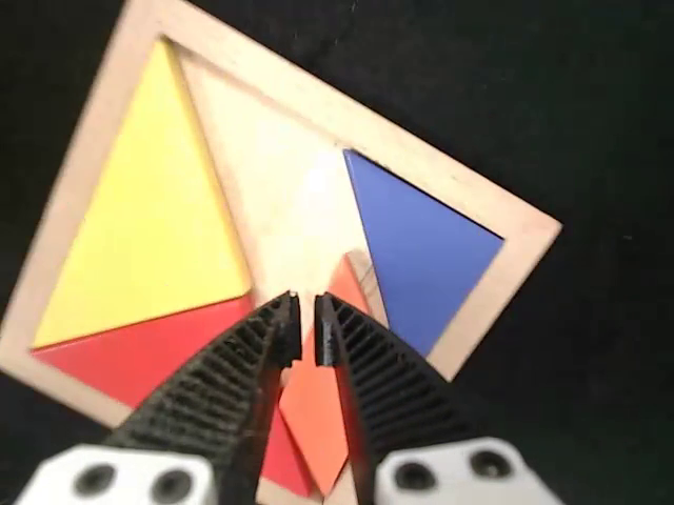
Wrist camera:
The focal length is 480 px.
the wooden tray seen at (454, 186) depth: 12.3 centimetres
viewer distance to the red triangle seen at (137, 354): 14.0 centimetres
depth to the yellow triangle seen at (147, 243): 13.2 centimetres
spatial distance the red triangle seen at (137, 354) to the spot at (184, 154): 6.1 centimetres
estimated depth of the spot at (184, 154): 12.6 centimetres
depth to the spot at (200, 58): 12.2 centimetres
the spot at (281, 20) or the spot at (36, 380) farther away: the spot at (36, 380)
